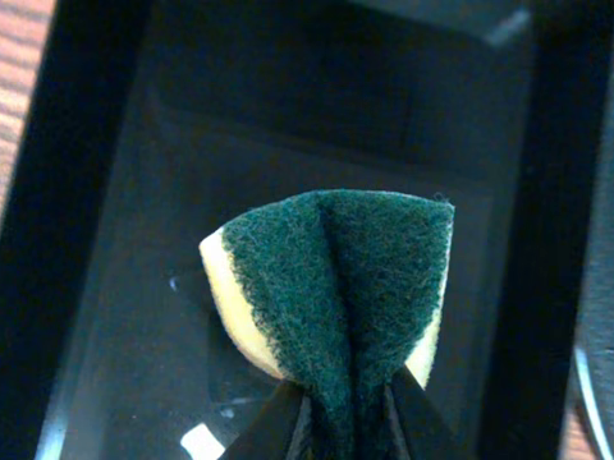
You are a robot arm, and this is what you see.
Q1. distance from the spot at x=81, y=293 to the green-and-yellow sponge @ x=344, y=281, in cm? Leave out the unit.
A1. 12.1

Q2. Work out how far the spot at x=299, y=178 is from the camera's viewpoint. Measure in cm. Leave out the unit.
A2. 17.6

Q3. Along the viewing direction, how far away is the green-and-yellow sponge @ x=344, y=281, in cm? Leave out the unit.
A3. 8.9

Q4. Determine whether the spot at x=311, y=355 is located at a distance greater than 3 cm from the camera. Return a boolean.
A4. true

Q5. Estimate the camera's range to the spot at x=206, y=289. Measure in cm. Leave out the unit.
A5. 17.0

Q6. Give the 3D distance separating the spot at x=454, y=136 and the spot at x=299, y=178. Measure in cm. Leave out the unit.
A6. 7.2

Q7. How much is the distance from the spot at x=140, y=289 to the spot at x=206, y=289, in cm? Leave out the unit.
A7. 2.5

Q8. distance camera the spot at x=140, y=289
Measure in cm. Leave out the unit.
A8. 16.9

